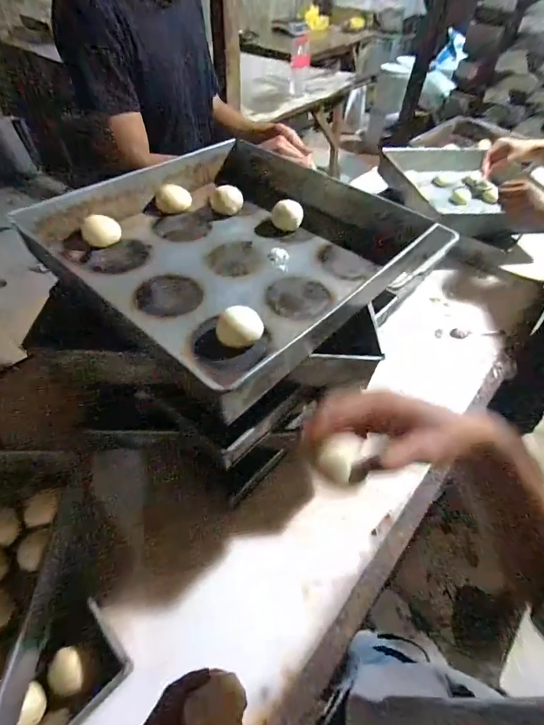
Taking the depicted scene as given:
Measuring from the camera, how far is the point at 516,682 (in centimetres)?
41.6

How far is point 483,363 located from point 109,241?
78.7cm

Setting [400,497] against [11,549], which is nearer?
[11,549]

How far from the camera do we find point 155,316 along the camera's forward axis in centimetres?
42.1

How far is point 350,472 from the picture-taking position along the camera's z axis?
25.2cm

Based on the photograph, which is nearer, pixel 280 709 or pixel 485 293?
pixel 280 709

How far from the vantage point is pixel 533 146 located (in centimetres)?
98.0

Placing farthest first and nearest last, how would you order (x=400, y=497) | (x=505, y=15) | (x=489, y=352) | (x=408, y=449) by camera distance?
(x=505, y=15) > (x=489, y=352) > (x=400, y=497) > (x=408, y=449)

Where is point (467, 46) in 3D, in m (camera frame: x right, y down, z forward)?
(0.939, -1.518, 1.740)

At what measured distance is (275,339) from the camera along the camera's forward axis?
0.41 metres

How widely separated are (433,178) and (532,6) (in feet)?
3.46

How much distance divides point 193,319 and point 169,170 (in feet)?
1.07

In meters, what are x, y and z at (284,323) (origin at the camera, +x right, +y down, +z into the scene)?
(0.015, -0.048, 0.436)

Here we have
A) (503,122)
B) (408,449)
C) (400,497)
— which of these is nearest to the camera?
(408,449)

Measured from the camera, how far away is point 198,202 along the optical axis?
608mm

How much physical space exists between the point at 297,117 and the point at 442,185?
1301 millimetres

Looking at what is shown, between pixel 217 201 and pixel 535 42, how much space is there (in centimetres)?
188.1

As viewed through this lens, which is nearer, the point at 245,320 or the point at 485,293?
the point at 245,320

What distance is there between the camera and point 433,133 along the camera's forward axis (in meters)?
1.57

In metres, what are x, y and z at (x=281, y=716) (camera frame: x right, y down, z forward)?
(0.011, 0.406, 0.410)

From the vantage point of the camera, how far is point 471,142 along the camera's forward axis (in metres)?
1.51

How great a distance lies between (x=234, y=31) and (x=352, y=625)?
6.304 feet

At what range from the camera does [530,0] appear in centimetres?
145.9
